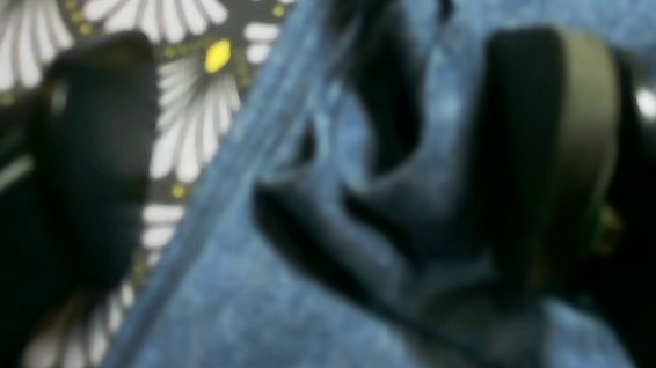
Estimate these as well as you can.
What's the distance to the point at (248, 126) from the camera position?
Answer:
11.8 cm
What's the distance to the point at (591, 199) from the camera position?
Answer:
8.3 cm
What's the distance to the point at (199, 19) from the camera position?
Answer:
11.9 cm
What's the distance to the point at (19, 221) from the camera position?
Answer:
7.8 cm
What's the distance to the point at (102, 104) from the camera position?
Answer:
8.6 cm
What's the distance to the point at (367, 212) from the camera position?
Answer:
11.6 cm
